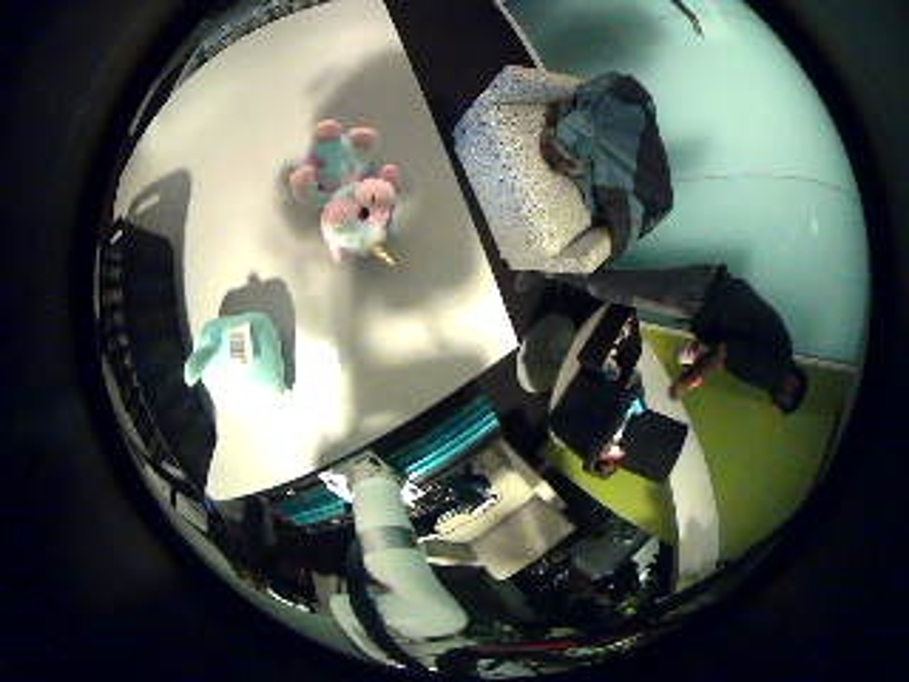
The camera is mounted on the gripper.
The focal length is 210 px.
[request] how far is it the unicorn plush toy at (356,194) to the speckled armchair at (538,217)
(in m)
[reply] 0.714m
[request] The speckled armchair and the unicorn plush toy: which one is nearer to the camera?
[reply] The unicorn plush toy
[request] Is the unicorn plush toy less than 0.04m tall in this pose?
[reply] No
